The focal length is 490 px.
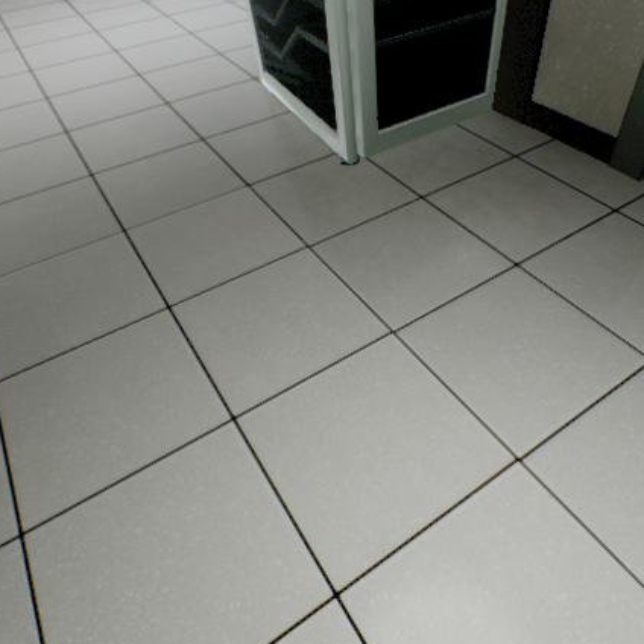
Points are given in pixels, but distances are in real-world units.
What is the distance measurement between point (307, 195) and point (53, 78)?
2081mm

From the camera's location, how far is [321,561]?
998 millimetres

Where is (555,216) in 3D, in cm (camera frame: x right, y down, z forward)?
(85, -38, 169)

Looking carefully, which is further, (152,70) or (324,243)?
(152,70)

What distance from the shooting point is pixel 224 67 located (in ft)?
9.77

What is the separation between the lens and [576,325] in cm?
133

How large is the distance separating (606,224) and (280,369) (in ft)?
4.09

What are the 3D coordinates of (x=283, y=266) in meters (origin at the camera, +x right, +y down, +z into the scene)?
(-0.12, -0.18, 1.67)

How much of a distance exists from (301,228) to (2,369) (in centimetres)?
101

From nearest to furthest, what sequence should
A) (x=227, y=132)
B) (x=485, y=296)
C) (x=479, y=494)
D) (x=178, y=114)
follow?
(x=479, y=494)
(x=485, y=296)
(x=227, y=132)
(x=178, y=114)

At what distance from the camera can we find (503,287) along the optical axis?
1.47 metres

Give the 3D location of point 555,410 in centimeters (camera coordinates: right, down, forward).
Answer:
(59, 22, 115)

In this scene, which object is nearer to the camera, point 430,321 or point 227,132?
point 430,321

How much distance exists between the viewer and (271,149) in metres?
2.24

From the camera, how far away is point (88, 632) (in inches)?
38.4

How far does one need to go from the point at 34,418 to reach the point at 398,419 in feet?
3.11

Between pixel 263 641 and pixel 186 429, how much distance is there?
535 millimetres

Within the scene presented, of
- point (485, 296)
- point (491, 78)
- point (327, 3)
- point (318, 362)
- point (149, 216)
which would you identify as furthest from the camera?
point (491, 78)

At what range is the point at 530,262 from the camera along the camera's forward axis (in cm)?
154

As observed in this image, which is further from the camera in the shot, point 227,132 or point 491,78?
point 227,132

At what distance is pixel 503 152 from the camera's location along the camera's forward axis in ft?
6.64

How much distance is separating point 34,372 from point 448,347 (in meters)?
1.17

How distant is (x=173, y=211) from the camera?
1.97 m
